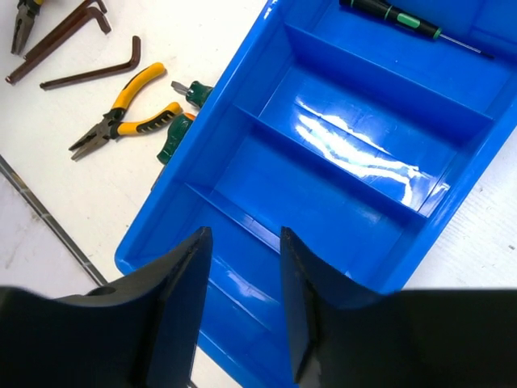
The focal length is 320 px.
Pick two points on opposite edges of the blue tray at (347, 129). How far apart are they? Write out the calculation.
Actual size ~ 19.7 cm
Edge pixels: (220, 81), (438, 234)
Apparent size = sqrt((438 - 220)**2 + (234 - 81)**2) = 266 px
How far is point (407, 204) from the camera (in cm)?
28.3
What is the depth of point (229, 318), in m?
0.289
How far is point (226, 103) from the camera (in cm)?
27.0
